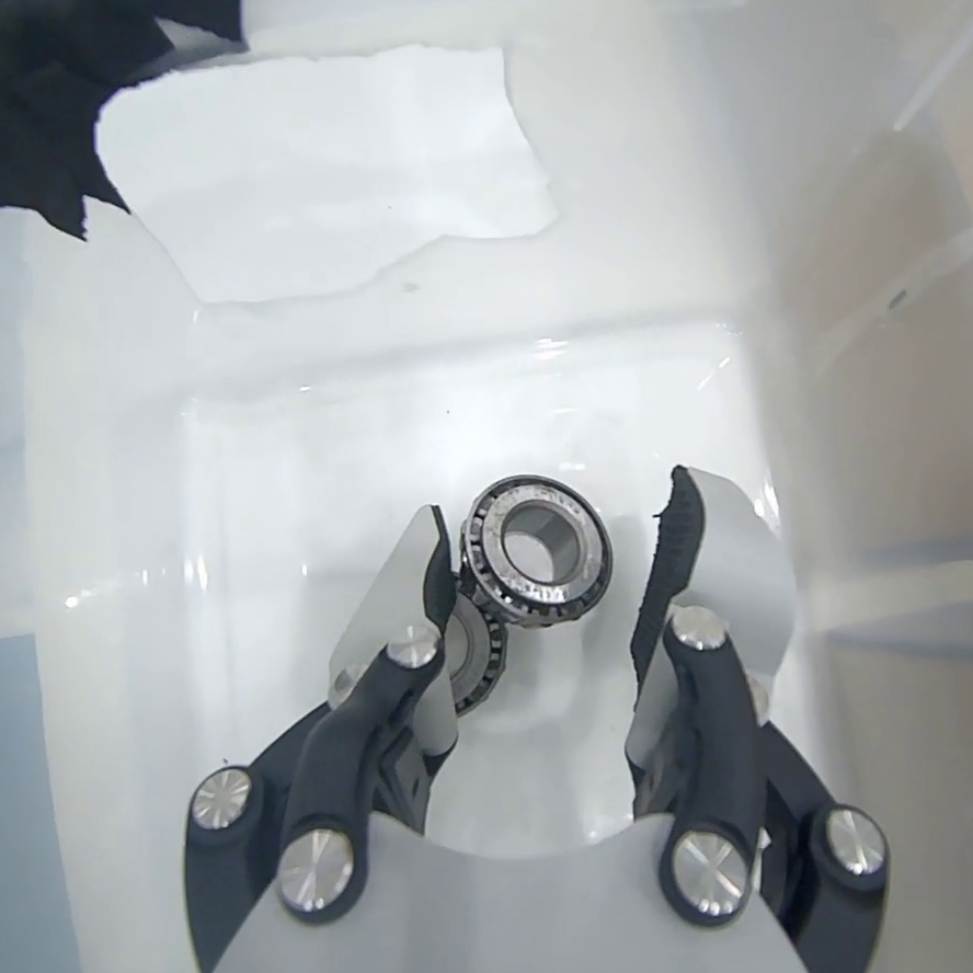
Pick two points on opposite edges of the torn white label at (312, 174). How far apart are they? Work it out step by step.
Actual size ≈ 6.9 cm
Edges: (125, 200), (528, 145)
Apparent size = √((528 − 125)² + (200 − 145)²) = 407 px
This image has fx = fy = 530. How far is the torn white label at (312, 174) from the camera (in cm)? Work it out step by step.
Distance from the camera = focal length × actual size / apparent size = 530 × 6.9 / 407 = 9.0 cm
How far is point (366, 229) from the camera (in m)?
0.103
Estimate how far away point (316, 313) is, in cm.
12.9
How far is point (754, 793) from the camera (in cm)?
6.5
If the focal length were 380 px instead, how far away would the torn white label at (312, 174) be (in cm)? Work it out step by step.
Distance from the camera = focal length × actual size / apparent size = 380 × 6.9 / 407 = 6.4 cm
